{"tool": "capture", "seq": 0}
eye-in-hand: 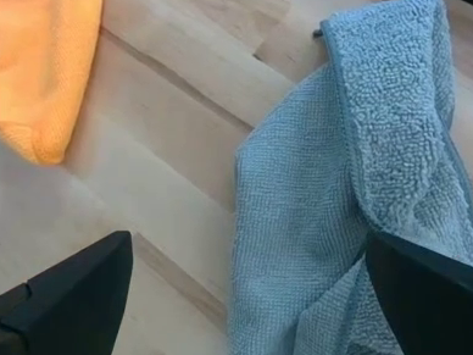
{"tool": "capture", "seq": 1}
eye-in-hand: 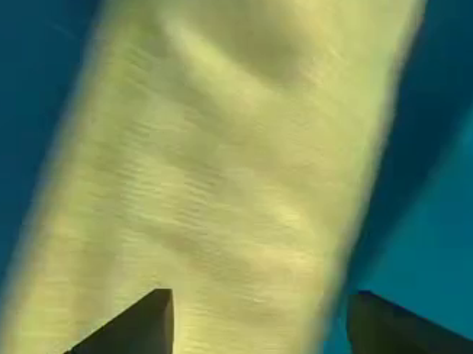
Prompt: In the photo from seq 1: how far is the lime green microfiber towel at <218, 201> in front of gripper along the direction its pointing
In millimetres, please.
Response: 26 mm

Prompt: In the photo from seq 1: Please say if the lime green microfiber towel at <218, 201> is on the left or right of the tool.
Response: left

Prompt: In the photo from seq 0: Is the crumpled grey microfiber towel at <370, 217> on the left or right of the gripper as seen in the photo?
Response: right

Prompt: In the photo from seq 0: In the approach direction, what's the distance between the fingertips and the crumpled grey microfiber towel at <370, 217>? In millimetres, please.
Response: 63 mm

